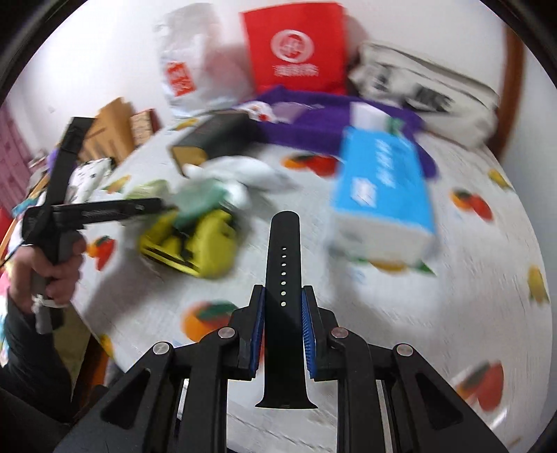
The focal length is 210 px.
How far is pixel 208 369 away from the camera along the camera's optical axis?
0.05m

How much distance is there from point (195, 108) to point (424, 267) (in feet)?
2.00

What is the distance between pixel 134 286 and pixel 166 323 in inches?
2.73

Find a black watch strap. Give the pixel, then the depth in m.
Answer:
(284,279), 0.120 m

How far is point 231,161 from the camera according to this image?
0.803 feet

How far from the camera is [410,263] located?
176 mm

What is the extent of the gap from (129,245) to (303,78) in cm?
49.3

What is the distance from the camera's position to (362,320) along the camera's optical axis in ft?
0.52

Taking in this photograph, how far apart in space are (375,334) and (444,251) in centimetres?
12.2

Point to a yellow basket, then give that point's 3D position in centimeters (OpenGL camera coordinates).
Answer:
[194,244], at (-8.5, -0.7, -19.5)

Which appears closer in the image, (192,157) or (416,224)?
(416,224)

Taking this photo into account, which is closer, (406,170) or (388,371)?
(388,371)

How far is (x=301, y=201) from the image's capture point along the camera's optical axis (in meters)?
0.25

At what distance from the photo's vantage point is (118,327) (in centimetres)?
16.7

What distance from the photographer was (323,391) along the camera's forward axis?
127mm

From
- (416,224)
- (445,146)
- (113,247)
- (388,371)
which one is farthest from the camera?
(445,146)

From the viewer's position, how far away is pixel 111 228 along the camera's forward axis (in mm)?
264

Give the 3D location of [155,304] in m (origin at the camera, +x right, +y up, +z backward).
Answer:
(-0.130, -0.068, -0.183)

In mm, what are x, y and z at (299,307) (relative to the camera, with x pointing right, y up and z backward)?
(9, -37, -108)
